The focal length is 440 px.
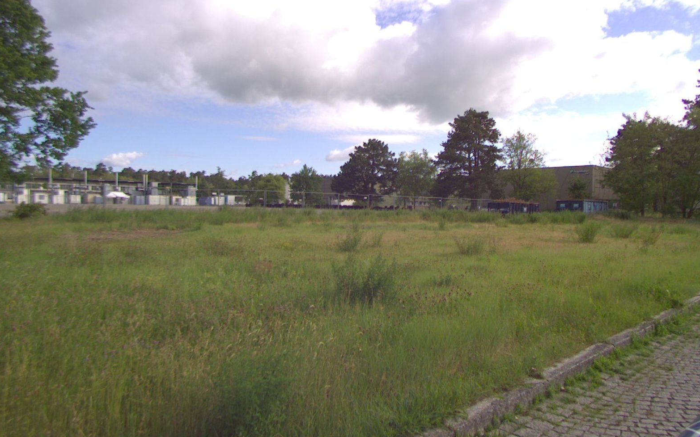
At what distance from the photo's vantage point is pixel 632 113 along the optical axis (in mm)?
43468

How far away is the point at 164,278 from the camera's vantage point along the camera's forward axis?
667cm

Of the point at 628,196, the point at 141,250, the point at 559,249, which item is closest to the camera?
the point at 141,250

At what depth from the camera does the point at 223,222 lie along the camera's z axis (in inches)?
822

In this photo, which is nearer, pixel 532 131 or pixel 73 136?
pixel 73 136

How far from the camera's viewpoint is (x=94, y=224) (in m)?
18.0

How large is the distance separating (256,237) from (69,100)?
12813 millimetres

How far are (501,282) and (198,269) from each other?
550 cm

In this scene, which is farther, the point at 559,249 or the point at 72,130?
the point at 72,130

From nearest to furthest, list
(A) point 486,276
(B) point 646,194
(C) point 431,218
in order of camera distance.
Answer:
1. (A) point 486,276
2. (C) point 431,218
3. (B) point 646,194

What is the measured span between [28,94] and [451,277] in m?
19.1

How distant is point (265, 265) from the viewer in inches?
307

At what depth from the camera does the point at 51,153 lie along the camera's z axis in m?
21.9

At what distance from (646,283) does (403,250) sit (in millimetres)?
6350

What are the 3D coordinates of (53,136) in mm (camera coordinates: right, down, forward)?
(-13617, -3598, 20138)

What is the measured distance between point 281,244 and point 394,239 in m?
5.26

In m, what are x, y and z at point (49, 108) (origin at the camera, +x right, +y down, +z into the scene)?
(-13.54, -4.79, 19.76)

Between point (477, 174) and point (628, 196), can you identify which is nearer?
point (628, 196)

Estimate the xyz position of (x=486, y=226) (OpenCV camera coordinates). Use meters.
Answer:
(8.09, 0.47, 26.36)

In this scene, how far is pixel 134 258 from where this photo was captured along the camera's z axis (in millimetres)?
9722

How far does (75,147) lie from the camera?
21745 mm

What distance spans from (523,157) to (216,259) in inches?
2917

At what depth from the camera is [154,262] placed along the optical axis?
28.1 feet
